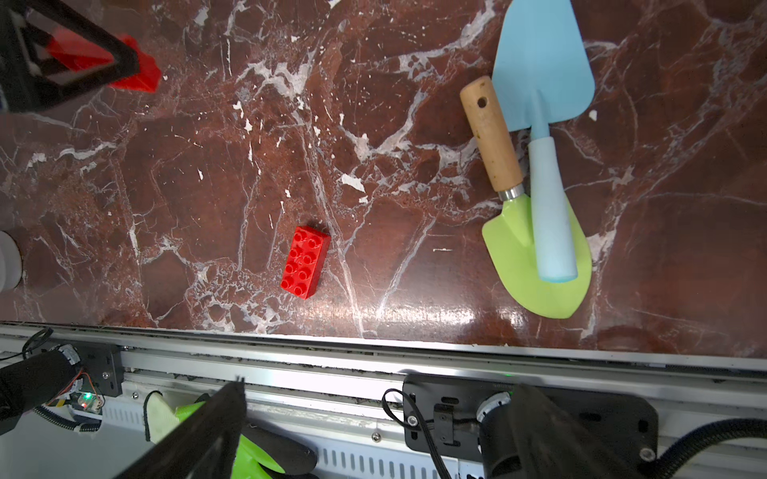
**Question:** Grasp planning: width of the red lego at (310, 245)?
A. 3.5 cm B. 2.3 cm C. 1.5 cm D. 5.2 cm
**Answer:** A

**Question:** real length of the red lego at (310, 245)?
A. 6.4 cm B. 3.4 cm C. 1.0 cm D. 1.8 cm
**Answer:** A

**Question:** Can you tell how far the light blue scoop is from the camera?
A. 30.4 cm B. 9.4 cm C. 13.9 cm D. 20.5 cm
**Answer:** D

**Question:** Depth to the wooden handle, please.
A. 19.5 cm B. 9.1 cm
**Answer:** A

